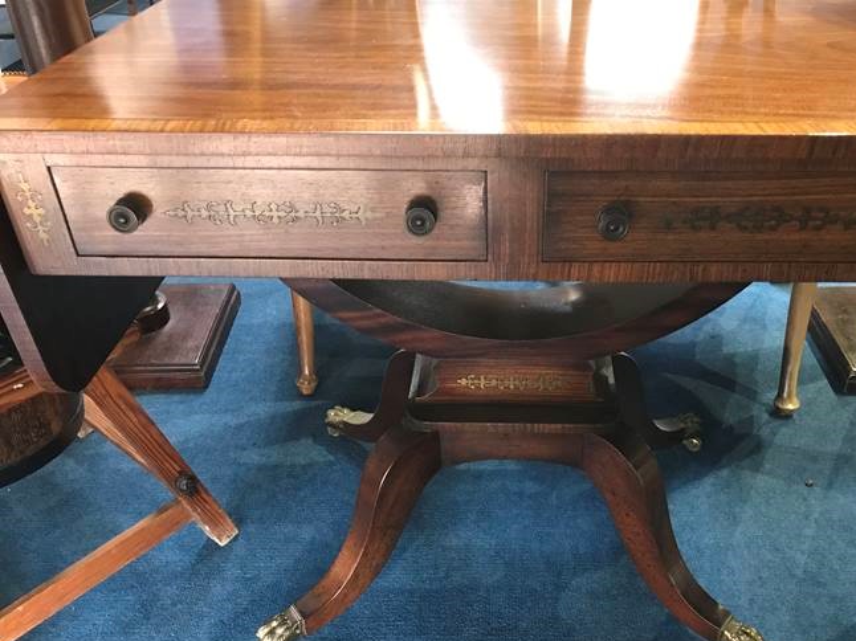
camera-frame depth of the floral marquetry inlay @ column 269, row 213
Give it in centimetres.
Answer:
From the look of it, the floral marquetry inlay @ column 269, row 213 is 104cm from the camera.
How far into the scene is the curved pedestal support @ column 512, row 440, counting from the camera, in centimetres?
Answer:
Relative to the camera, the curved pedestal support @ column 512, row 440 sits at a depth of 144cm.
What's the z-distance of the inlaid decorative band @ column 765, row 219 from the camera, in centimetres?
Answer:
The distance between the camera and the inlaid decorative band @ column 765, row 219 comes out to 103cm.
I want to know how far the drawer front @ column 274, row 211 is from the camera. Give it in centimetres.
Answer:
Along the camera's viewing axis, the drawer front @ column 274, row 211 is 104cm out.
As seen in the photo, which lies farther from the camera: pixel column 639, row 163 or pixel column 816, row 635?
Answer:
Of pixel column 639, row 163 and pixel column 816, row 635, the more distant from the viewpoint is pixel column 816, row 635.
